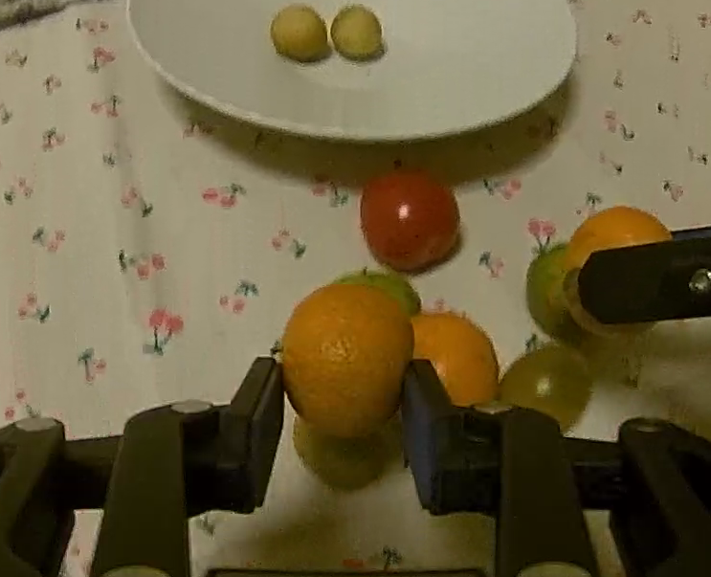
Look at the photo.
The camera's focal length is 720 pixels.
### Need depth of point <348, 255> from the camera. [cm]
Looks like 27 cm.

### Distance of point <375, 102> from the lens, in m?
It's roughly 0.31 m from the lens.

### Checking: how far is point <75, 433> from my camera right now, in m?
It's 0.21 m away.

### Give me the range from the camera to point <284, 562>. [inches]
Roughly 8 in from the viewpoint.

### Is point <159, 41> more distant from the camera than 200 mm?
yes

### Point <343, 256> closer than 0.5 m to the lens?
yes

